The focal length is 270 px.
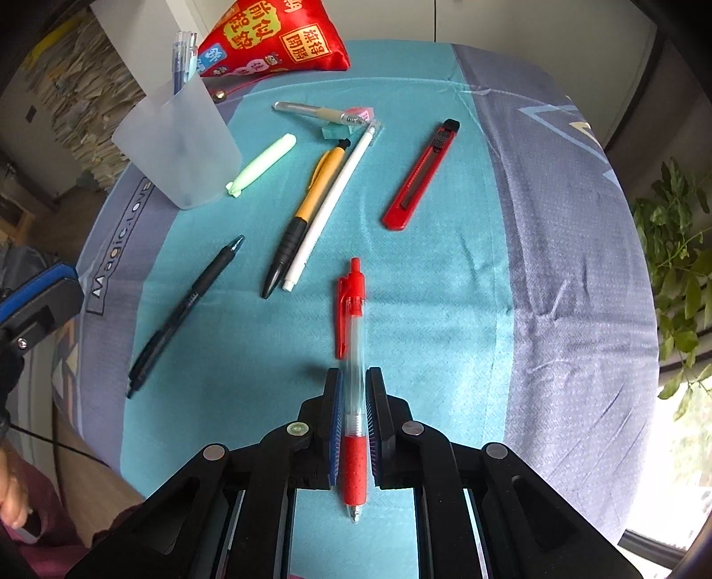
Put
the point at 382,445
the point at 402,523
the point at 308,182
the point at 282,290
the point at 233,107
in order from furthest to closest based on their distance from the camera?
the point at 233,107 → the point at 308,182 → the point at 282,290 → the point at 402,523 → the point at 382,445

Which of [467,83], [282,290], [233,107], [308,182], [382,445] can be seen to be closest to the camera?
[382,445]

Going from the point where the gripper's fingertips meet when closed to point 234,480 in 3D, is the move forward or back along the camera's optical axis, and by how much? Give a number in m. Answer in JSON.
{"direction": "back", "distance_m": 0.067}

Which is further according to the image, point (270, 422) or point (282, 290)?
point (282, 290)

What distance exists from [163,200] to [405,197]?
0.220 metres

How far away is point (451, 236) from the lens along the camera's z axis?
0.496 ft

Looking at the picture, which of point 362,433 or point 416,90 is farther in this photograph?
point 416,90

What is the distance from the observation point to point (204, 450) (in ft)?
0.210

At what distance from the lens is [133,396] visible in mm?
145

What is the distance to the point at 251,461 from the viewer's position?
0.066m

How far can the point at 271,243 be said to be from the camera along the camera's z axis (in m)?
0.165

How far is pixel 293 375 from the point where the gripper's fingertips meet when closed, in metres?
0.034

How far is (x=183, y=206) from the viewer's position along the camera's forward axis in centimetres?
18.6

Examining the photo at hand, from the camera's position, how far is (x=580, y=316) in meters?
0.123

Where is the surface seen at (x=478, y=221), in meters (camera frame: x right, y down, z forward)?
(0.077, -0.051, 0.152)

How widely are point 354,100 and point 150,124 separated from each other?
0.181 m

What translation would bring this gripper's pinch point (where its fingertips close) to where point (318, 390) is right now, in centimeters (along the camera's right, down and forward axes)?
(-1.9, 0.7, 0.4)

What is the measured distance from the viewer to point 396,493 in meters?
0.112

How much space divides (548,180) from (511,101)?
11.7cm

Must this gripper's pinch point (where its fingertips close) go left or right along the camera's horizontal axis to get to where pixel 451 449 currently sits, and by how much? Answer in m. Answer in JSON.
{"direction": "right", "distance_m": 0.027}

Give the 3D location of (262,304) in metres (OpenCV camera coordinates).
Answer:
(-0.053, 0.000, 0.152)

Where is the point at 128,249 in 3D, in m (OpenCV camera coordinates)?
(-0.210, -0.052, 0.188)

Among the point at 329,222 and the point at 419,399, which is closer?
the point at 419,399

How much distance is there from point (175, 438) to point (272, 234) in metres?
0.149

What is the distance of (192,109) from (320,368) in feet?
0.589

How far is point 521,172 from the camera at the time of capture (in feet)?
0.527

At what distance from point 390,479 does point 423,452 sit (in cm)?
1.3
